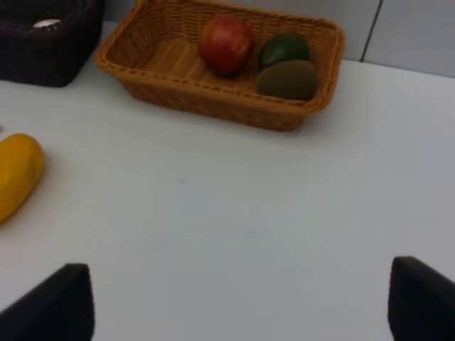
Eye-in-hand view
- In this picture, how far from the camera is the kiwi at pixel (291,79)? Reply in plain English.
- Depth: 522 mm.
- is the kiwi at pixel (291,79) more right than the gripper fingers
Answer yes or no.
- Yes
